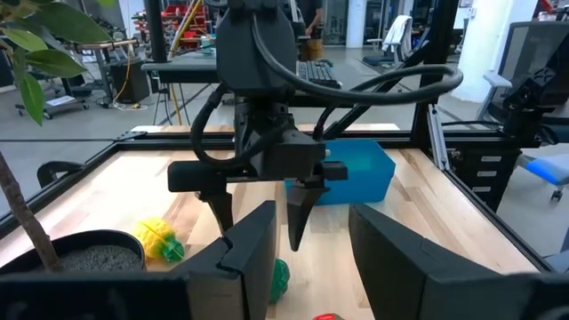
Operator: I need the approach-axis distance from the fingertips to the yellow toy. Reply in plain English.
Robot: 263 mm in the pointing direction.
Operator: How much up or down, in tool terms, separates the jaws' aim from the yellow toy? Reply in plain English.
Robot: I'd say 187 mm down.
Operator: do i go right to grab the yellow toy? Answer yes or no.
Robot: no
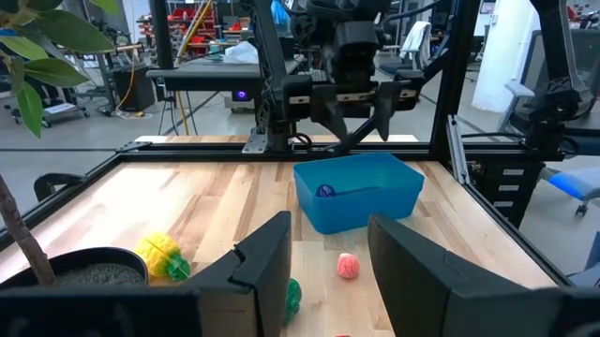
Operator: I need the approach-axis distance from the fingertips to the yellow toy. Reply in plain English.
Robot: 258 mm in the pointing direction.
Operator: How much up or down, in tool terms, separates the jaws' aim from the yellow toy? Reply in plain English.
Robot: I'd say 192 mm down.
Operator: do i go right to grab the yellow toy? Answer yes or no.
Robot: no
